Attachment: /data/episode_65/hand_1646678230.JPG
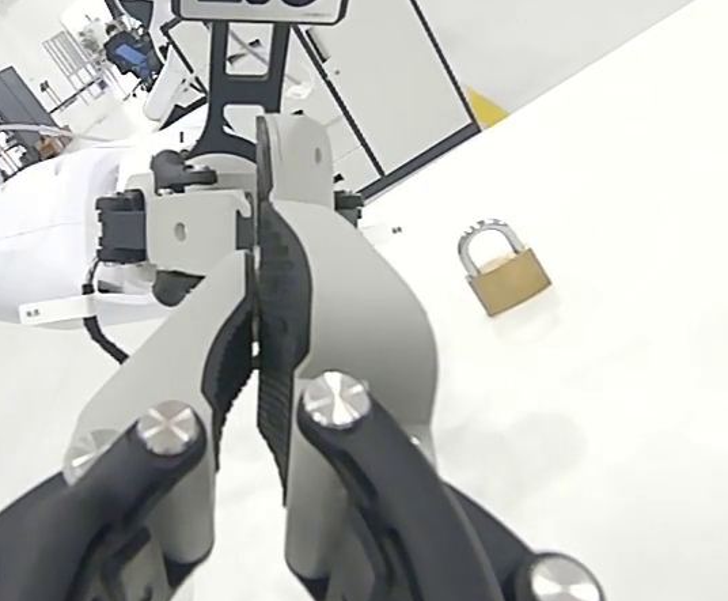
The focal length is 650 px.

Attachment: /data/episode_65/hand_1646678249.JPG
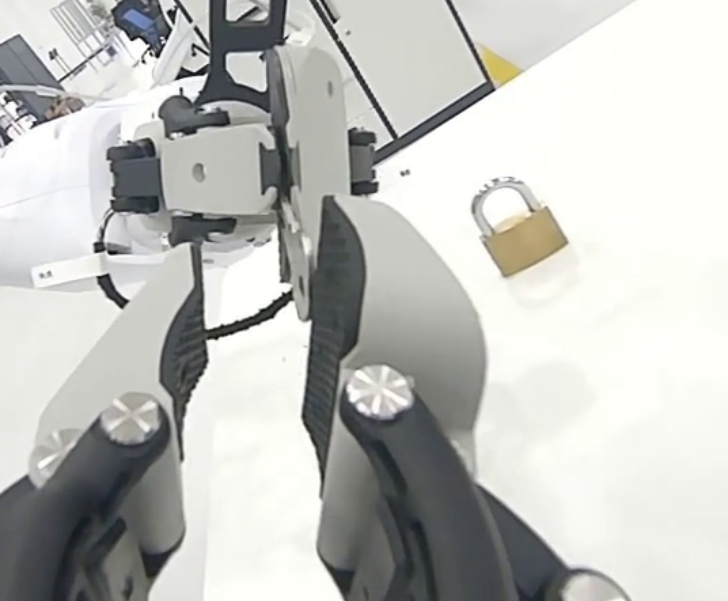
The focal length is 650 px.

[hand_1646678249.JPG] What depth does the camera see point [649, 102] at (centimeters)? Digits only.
50.3
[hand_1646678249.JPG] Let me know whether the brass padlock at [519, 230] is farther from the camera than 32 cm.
Yes.
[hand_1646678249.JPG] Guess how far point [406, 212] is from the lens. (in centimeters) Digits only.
59.1
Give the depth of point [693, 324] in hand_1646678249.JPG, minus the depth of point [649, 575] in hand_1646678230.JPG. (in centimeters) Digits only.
5.9
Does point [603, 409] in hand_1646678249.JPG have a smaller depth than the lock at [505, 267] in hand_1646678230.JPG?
Yes.
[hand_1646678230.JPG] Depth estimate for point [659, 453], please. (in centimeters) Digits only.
33.3
